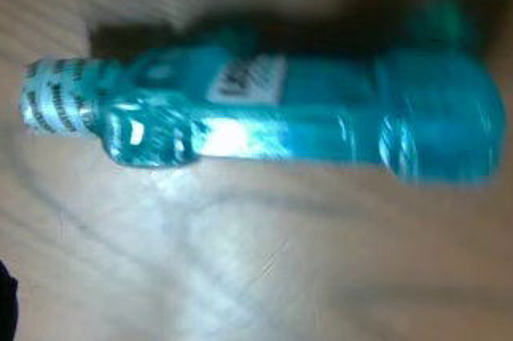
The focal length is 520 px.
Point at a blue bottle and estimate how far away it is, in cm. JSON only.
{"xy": [399, 110], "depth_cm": 16.4}
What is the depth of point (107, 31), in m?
0.239
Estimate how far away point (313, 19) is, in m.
0.225
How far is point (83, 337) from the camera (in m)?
0.284
